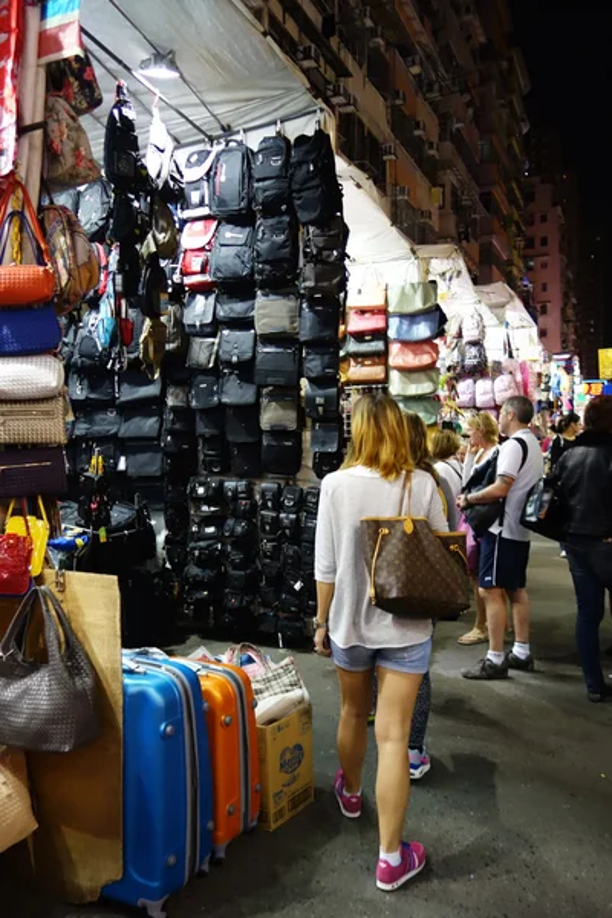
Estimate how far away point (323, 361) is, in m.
5.777
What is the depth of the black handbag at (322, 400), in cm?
578.1
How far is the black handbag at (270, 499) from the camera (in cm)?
591.8
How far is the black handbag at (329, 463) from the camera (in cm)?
581.2
